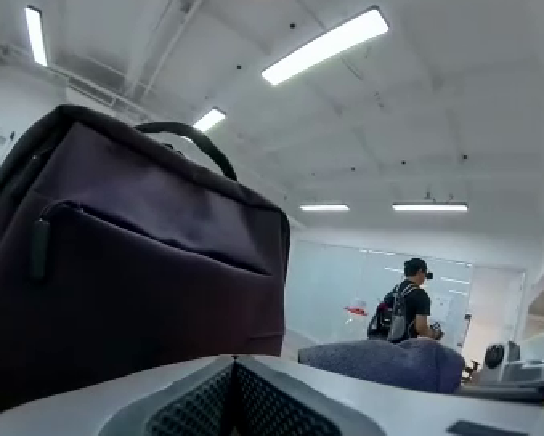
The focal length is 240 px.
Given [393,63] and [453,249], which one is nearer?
[393,63]

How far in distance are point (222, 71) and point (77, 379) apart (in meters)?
4.042

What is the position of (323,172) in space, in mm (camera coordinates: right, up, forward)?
(1189, 1055, 5628)

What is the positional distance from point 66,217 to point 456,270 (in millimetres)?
5469

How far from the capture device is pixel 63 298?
0.113m

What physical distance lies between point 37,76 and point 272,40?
431.0cm

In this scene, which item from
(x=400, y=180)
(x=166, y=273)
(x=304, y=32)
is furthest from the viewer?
(x=400, y=180)

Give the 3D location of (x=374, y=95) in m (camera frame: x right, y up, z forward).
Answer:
(1.421, 1.668, 3.114)

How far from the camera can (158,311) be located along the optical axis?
15.3cm

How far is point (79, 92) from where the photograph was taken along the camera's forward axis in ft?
10.165

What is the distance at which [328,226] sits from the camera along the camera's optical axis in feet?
20.799

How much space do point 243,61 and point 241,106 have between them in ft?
3.463

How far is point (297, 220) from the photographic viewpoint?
6.489 m

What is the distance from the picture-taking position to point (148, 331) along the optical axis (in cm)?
14.4

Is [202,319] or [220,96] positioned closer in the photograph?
[202,319]

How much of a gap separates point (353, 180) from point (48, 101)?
637.5 cm

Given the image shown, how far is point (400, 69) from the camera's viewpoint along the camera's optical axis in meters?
2.613

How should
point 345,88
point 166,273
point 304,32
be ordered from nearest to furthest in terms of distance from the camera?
point 166,273
point 304,32
point 345,88

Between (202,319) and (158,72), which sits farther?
(158,72)

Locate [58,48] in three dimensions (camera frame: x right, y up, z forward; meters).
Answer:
(-3.331, 2.920, 2.654)

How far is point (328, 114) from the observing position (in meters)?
3.801

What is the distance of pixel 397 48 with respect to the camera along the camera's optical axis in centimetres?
236.0

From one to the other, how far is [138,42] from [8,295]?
402.6 centimetres
